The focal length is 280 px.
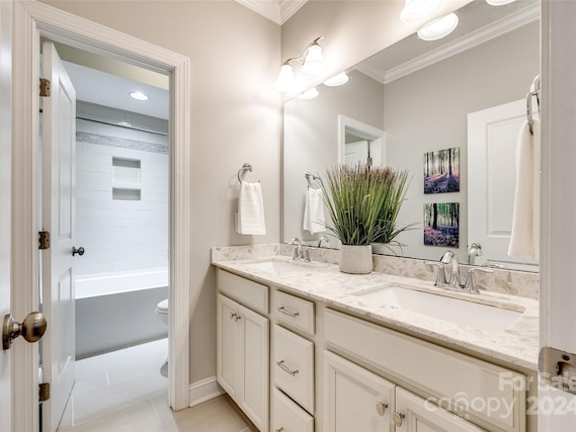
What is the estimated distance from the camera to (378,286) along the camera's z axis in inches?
46.8

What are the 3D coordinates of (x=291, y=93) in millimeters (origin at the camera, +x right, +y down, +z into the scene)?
(19, -885, 2023)

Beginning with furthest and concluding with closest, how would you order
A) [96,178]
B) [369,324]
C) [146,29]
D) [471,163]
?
[96,178], [146,29], [471,163], [369,324]

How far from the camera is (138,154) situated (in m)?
3.40

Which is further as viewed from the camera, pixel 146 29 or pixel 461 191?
pixel 146 29

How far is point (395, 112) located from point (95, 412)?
2.31 meters

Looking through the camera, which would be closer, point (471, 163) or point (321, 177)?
point (471, 163)

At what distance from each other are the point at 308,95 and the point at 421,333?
163cm

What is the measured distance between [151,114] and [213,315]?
2.77 metres

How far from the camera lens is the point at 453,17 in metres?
1.20

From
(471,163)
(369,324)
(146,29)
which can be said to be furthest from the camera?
(146,29)

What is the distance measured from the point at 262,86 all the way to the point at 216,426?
2131 mm

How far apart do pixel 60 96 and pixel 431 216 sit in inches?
79.2

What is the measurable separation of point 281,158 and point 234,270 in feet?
3.14

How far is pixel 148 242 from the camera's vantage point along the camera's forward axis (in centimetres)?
352

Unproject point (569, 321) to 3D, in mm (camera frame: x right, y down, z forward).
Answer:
(363, 136, 374)

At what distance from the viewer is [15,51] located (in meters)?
1.18

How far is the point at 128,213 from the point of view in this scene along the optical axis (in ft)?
11.0

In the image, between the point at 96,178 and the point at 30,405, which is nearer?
the point at 30,405

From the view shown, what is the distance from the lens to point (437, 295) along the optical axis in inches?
43.9

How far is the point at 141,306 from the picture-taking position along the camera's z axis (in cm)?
247

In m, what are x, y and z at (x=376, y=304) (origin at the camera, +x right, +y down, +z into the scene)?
(0.29, 0.29, 0.92)

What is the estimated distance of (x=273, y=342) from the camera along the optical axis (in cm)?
126
